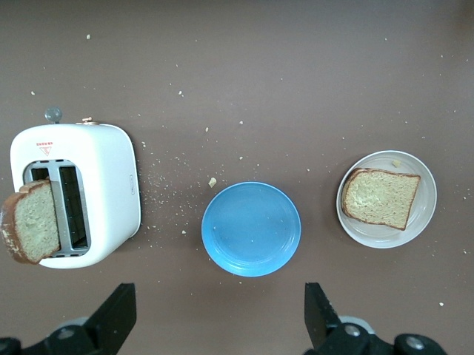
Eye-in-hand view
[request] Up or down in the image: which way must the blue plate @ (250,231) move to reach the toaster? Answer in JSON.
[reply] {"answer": "up"}
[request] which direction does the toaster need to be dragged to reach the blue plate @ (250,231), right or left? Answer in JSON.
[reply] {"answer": "right"}
